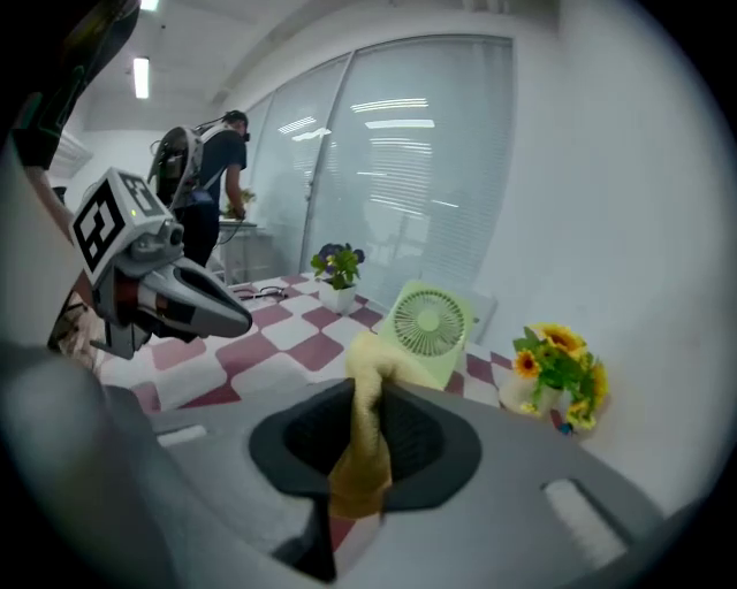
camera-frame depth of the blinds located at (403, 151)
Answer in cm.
~69.2 centimeters.

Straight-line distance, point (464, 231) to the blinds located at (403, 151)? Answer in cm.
~49.0 centimeters.

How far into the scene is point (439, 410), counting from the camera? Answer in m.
~0.063 meters.

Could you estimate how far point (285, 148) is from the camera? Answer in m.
~1.092 meters.

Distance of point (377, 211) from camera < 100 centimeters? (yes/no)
Yes.

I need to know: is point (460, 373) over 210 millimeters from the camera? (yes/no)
Yes.

